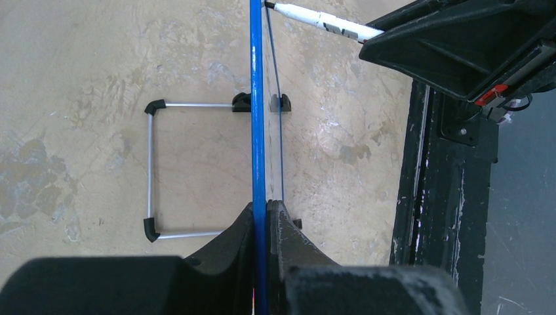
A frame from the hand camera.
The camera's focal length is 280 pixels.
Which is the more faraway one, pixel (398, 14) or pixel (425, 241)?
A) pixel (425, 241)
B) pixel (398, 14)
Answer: A)
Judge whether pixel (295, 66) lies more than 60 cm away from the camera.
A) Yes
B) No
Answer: B)
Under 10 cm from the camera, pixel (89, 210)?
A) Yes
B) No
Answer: B)
